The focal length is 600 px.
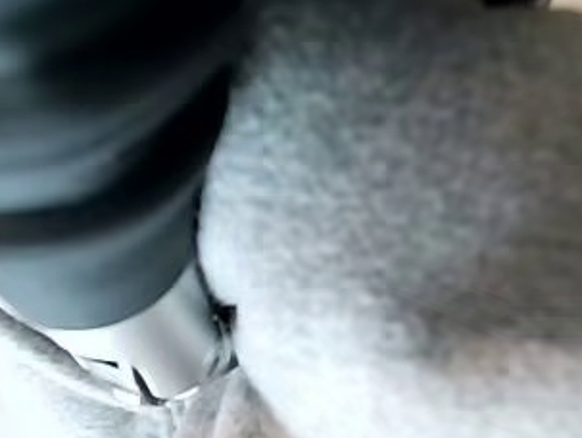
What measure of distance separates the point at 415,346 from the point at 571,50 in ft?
0.127

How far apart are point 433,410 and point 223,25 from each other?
0.051 meters

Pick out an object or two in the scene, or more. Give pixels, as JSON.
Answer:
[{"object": "fabric", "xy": [573, 277]}]

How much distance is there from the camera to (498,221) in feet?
0.242

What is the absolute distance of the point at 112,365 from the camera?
9.2cm

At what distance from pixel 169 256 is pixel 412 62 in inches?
1.56

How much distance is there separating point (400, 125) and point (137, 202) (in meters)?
0.033

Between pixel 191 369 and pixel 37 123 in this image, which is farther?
pixel 191 369

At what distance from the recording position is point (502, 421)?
0.071m

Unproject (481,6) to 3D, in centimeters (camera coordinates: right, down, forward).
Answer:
(2.2, -2.5, 7.7)

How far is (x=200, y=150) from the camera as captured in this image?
77 mm

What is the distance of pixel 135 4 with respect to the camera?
6.2 cm

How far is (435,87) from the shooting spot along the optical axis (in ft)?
0.250

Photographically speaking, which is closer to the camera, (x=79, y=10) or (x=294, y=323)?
(x=79, y=10)

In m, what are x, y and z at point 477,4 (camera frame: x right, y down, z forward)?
(0.022, -0.025, 0.077)

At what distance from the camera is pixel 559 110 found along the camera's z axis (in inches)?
2.93

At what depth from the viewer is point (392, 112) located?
0.077 metres
